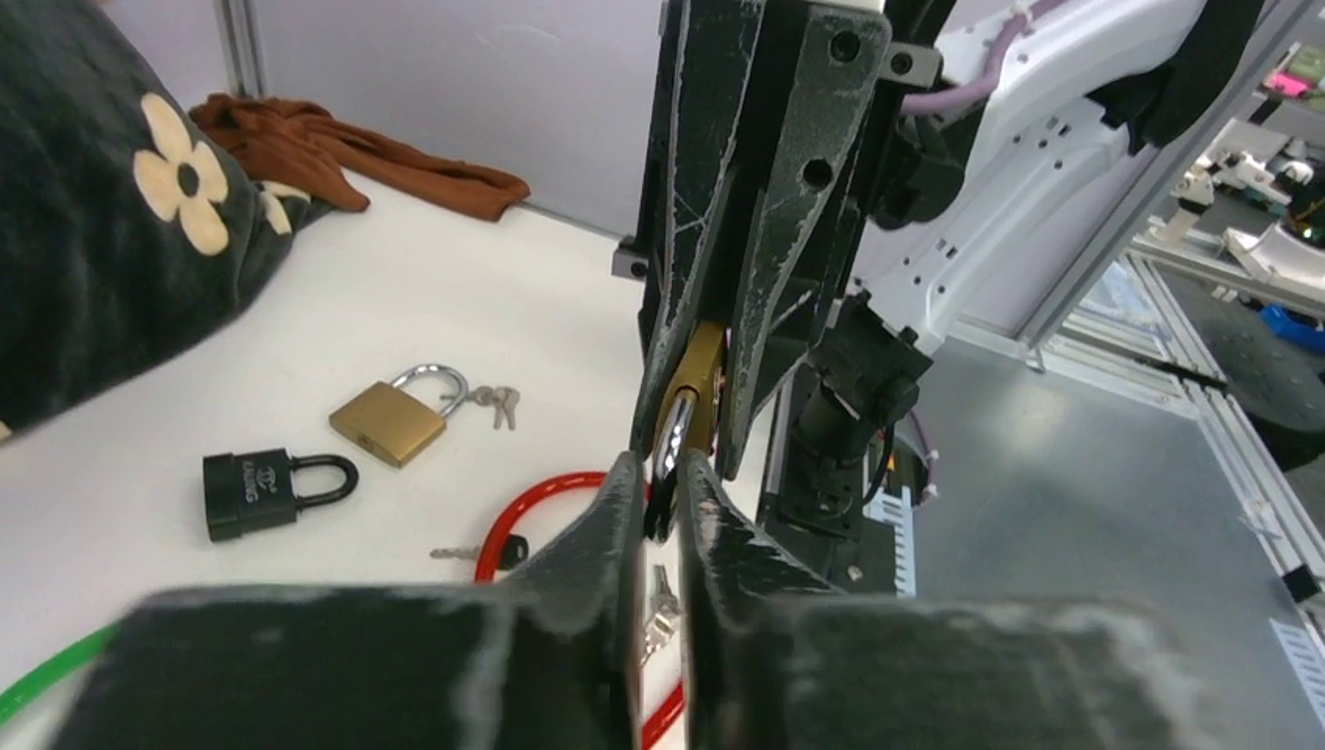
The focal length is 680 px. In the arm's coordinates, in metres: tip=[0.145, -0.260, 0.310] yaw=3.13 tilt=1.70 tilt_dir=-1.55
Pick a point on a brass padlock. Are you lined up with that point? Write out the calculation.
Brass padlock: at (383, 421)
Spot straight below the gripper: (664, 461)
Error right in the picture ≈ -0.150 m
Error up in the picture ≈ 0.245 m
Picture right, in the arm's axes = (cos(yaw), sin(yaw)) = (cos(3.13), sin(3.13)) = (-1.000, 0.012)
Picture up, in the arm's axes = (-sin(yaw), cos(yaw)) = (-0.012, -1.000)
Move = error right · picture right + error up · picture up = -0.150 · (-1.000, 0.012) + 0.245 · (-0.012, -1.000) = (0.147, -0.247) m
New position = tip + move = (0.145, -0.260) + (0.147, -0.247) = (0.292, -0.507) m
Length of the move = √(0.147² + (-0.247)²) = 0.287 m
Lined up (within 0.02 m)? 0.287 ≥ 0.02, so no
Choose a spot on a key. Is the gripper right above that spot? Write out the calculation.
Key: at (449, 555)
Spot straight below the gripper: (664, 461)
Error right in the picture ≈ -0.082 m
Error up in the picture ≈ 0.153 m (as if seen from straight overhead; perspective puts the point's pixel below the landing spot)
Picture right, in the arm's axes = (cos(yaw), sin(yaw)) = (cos(3.13), sin(3.13)) = (-1.000, 0.012)
Picture up, in the arm's axes = (-sin(yaw), cos(yaw)) = (-0.012, -1.000)
Move = error right · picture right + error up · picture up = -0.082 · (-1.000, 0.012) + 0.153 · (-0.012, -1.000) = (0.080, -0.154) m
New position = tip + move = (0.145, -0.260) + (0.080, -0.154) = (0.225, -0.414) m
Length of the move = √(0.080² + (-0.154)²) = 0.174 m
Lined up (within 0.02 m)? 0.174 ≥ 0.02, so no
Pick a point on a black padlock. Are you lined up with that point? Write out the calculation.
Black padlock: at (250, 499)
Spot straight below the gripper: (664, 461)
Error right in the picture ≈ -0.204 m
Error up in the picture ≈ 0.159 m (as if seen from straight overhead; perspective puts the point's pixel below the landing spot)
Picture right, in the arm's axes = (cos(yaw), sin(yaw)) = (cos(3.13), sin(3.13)) = (-1.000, 0.012)
Picture up, in the arm's axes = (-sin(yaw), cos(yaw)) = (-0.012, -1.000)
Move = error right · picture right + error up · picture up = -0.204 · (-1.000, 0.012) + 0.159 · (-0.012, -1.000) = (0.202, -0.161) m
New position = tip + move = (0.145, -0.260) + (0.202, -0.161) = (0.347, -0.421) m
Length of the move = √(0.202² + (-0.161)²) = 0.258 m
Lined up (within 0.02 m)? 0.258 ≥ 0.02, so no
